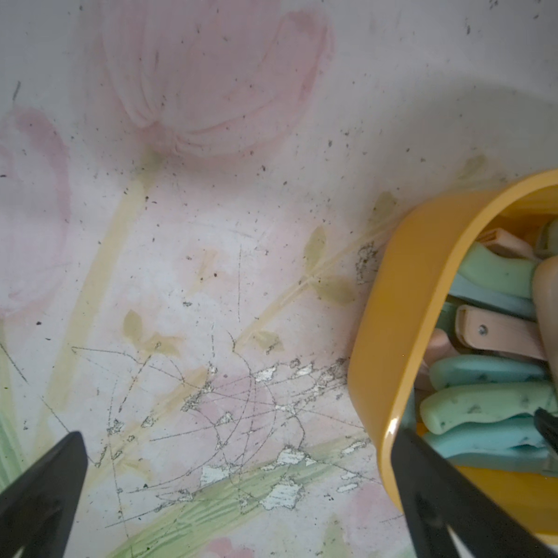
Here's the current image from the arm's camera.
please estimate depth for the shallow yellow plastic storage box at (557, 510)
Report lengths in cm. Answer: ~17.5 cm
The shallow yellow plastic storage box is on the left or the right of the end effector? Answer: right
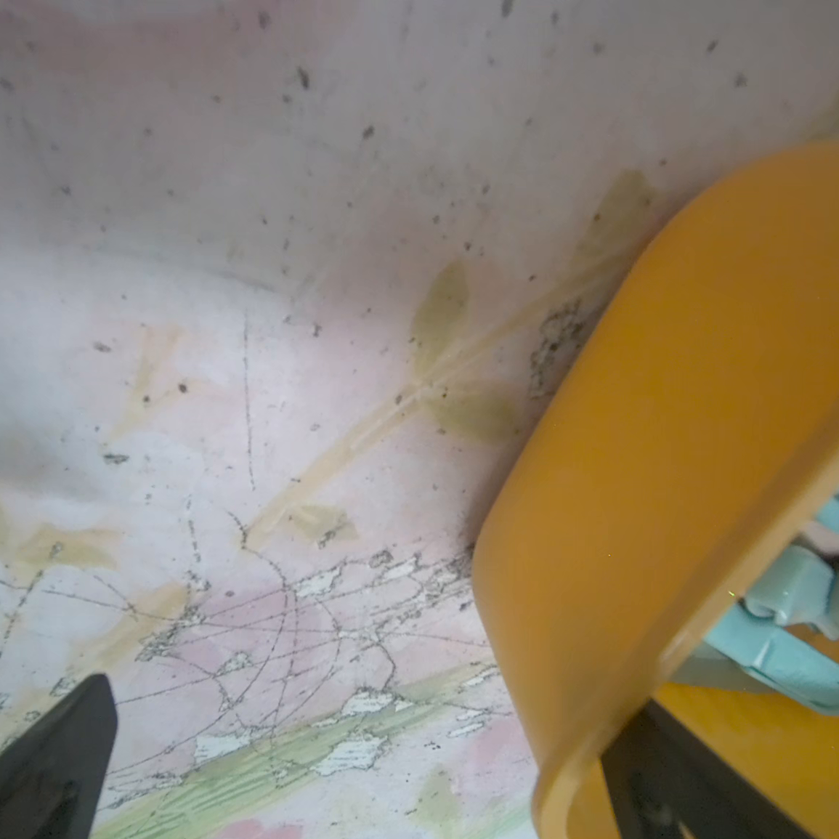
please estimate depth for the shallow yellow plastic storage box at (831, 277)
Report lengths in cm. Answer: ~6.9 cm
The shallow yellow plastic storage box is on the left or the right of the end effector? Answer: right
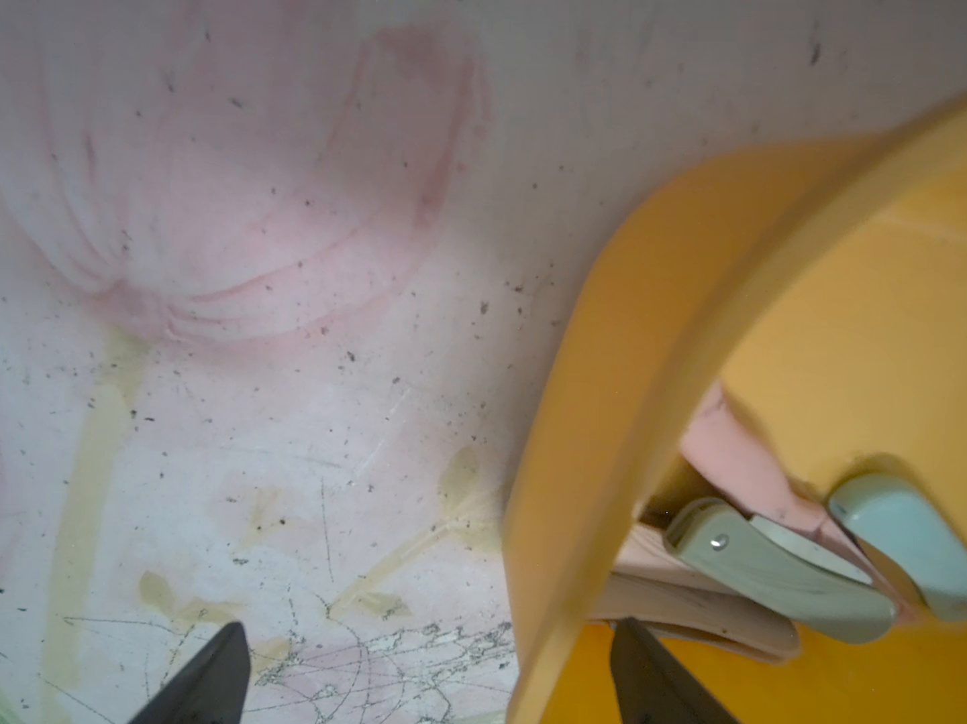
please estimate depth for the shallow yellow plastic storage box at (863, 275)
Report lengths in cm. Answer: ~12.0 cm
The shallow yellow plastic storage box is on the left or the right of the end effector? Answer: right
